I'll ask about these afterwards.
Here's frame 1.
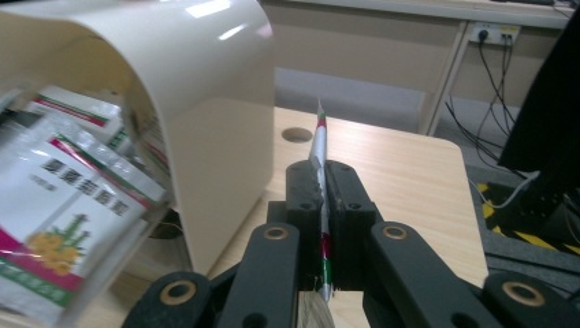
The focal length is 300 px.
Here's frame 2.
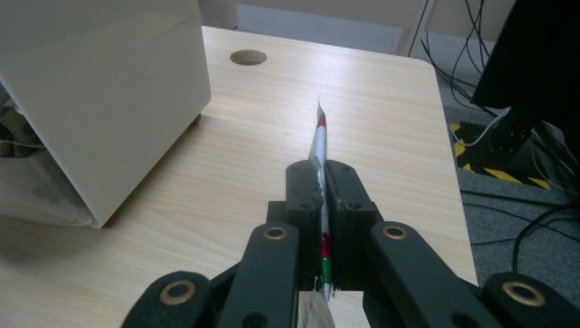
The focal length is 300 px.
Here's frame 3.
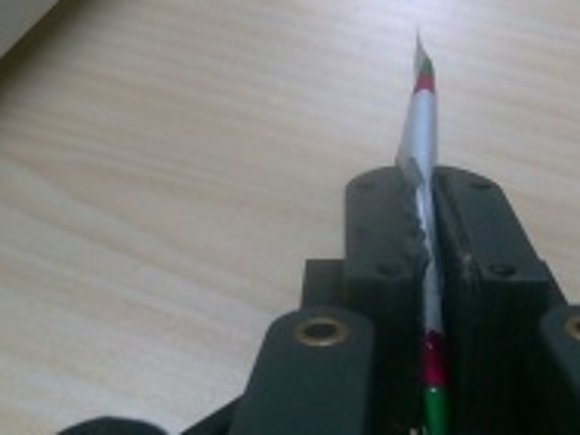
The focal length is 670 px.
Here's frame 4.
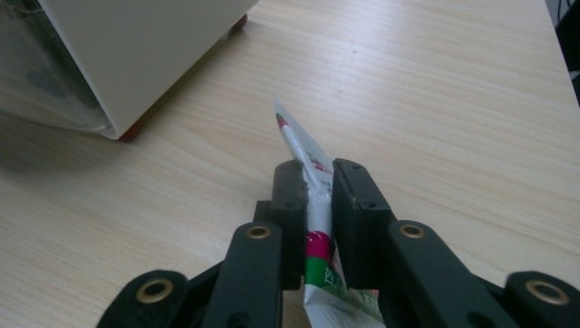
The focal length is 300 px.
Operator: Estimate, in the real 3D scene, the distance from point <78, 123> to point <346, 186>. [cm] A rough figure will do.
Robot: About 12cm.
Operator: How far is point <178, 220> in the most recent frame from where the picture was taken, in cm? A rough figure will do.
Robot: Its depth is about 13cm.
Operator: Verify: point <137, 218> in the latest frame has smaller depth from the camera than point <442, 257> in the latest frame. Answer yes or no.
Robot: no
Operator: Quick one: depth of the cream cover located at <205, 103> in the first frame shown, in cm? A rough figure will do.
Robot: 18cm from the camera.
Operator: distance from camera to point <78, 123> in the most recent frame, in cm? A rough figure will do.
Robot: 13cm, roughly.
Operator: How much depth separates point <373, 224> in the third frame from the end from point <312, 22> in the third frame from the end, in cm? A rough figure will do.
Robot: I'd say 199cm.
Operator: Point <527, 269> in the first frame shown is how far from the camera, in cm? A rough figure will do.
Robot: It's about 105cm away.
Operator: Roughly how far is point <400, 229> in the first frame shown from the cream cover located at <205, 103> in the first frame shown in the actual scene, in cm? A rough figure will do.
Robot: Close to 14cm.
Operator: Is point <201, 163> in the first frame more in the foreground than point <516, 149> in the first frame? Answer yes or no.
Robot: yes
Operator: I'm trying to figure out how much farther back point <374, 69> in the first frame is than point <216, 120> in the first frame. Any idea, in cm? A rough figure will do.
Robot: Just about 126cm.
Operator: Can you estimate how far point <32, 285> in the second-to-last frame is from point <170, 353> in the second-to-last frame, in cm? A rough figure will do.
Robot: That's roughly 4cm.
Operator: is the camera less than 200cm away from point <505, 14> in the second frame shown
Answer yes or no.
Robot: yes
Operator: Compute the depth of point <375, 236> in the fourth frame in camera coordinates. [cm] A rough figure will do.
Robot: 8cm.
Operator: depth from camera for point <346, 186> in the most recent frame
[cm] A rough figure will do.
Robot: 9cm from the camera.
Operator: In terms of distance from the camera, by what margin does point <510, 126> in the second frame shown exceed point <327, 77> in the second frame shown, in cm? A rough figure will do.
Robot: It's 81cm deeper.
